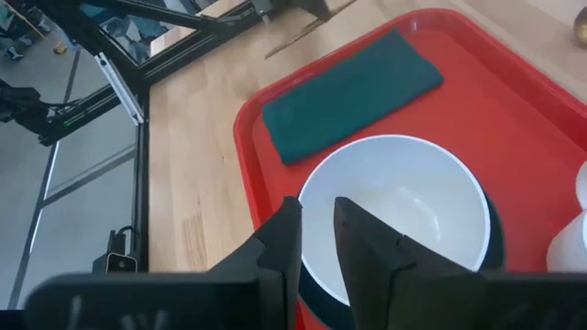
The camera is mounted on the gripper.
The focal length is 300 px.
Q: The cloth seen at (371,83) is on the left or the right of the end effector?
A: Right
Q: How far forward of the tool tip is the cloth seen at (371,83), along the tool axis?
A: Approx. 32.8 cm
